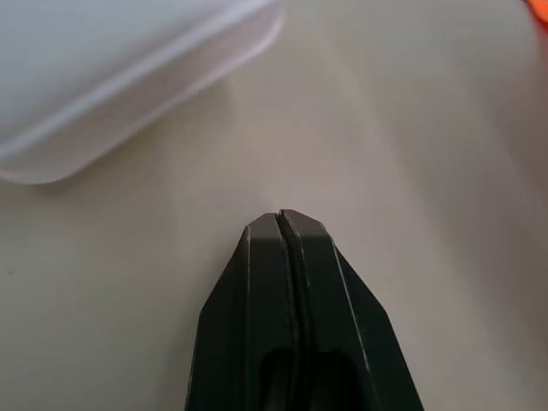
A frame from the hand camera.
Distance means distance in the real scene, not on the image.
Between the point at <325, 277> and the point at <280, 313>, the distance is 1.1 cm.
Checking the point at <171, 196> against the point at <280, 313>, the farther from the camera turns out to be the point at <171, 196>.
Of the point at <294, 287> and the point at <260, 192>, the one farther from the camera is the point at <260, 192>.
